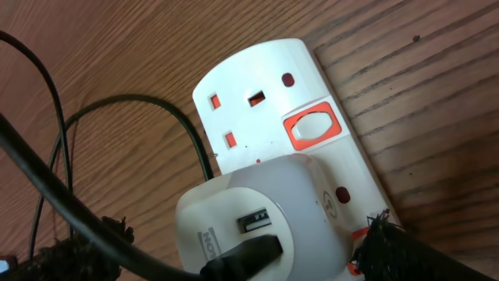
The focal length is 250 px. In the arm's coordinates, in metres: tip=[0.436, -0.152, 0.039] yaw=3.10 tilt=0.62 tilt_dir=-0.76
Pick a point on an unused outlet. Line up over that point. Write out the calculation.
Unused outlet: pixel (235, 117)
Where the gripper would land: (246, 232)
Offset right in the picture ≈ -0.021 m
Offset up in the picture ≈ 0.045 m
Picture right, in the arm's axes = (cos(yaw), sin(yaw)) = (cos(3.10), sin(3.10)) = (-0.999, 0.042)
Picture up, in the arm's axes = (-sin(yaw), cos(yaw)) = (-0.042, -0.999)
Move = offset right × picture right + offset up × picture up = -0.021 × (-0.999, 0.042) + 0.045 × (-0.042, -0.999) = (0.019, -0.046) m
Target = tip + move = (0.436, -0.152) + (0.019, -0.046) = (0.455, -0.198) m
Distance to move = √(0.019² + (-0.046)²) = 0.050 m
Already lined up (within 0.02 m)? 0.050 ≥ 0.02, so no
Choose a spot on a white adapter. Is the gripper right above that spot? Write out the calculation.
White adapter: pixel (235, 211)
Where the gripper would land: (246, 232)
Offset right in the picture ≈ 0.000 m
Offset up in the picture ≈ 0.011 m
Picture right, in the arm's axes = (cos(yaw), sin(yaw)) = (cos(3.10), sin(3.10)) = (-0.999, 0.042)
Picture up, in the arm's axes = (-sin(yaw), cos(yaw)) = (-0.042, -0.999)
Move = offset right × picture right + offset up × picture up = 0.000 × (-0.999, 0.042) + 0.011 × (-0.042, -0.999) = (0.000, -0.011) m
Target = tip + move = (0.436, -0.152) + (0.000, -0.011) = (0.436, -0.163) m
Distance to move = √(0.000² + (-0.011)²) = 0.011 m
Lined up (within 0.02 m)? 0.011 < 0.02, so yes
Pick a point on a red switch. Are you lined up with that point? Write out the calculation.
Red switch: pixel (358, 235)
Where the gripper would land: (246, 232)
Offset right in the picture ≈ 0.036 m
Offset up in the picture ≈ -0.003 m
Picture right, in the arm's axes = (cos(yaw), sin(yaw)) = (cos(3.10), sin(3.10)) = (-0.999, 0.042)
Picture up, in the arm's axes = (-sin(yaw), cos(yaw)) = (-0.042, -0.999)
Move = offset right × picture right + offset up × picture up = 0.036 × (-0.999, 0.042) + (-0.003) × (-0.042, -0.999) = (-0.036, 0.005) m
Target = tip + move = (0.436, -0.152) + (-0.036, 0.005) = (0.400, -0.147) m
Distance to move = √((-0.036)² + 0.005²) = 0.036 m
Lined up (within 0.02 m)? 0.036 ≥ 0.02, so no
